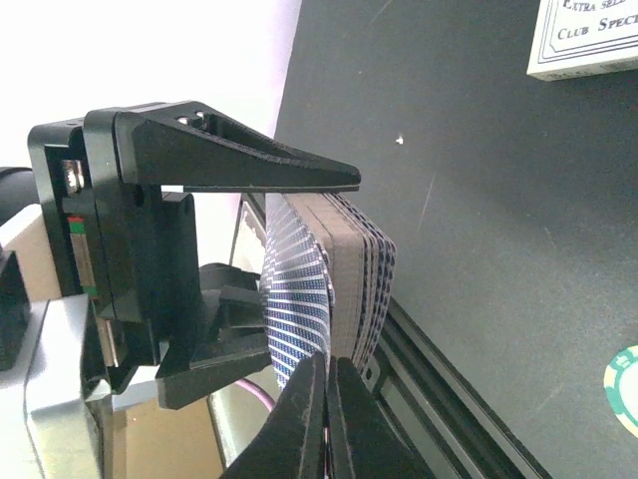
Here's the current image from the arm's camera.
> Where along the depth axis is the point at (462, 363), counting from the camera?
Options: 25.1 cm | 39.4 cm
25.1 cm
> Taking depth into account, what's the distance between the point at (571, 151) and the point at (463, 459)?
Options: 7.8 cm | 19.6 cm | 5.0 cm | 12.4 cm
19.6 cm
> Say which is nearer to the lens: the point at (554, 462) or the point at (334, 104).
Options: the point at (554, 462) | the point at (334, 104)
the point at (554, 462)
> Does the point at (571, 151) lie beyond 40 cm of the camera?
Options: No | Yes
No
